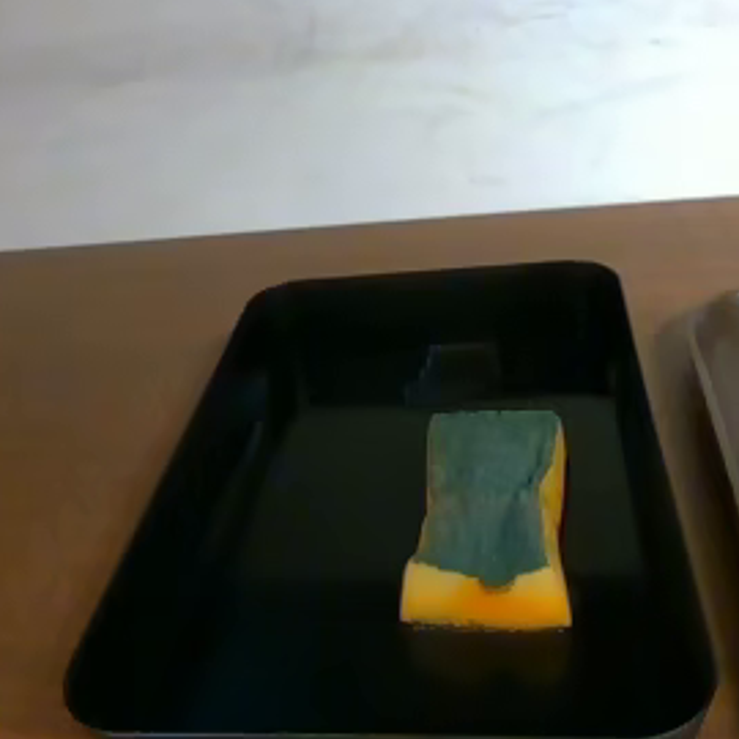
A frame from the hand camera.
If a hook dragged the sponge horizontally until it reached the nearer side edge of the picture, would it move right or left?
right
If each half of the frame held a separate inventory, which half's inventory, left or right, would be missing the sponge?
left
